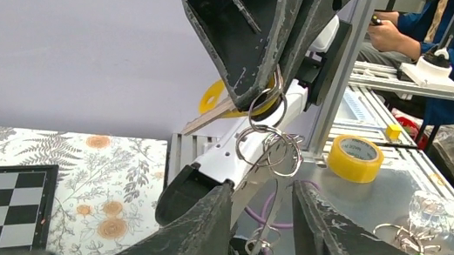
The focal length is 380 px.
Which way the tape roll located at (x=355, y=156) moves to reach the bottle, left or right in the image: right.
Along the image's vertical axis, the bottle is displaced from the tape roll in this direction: down.
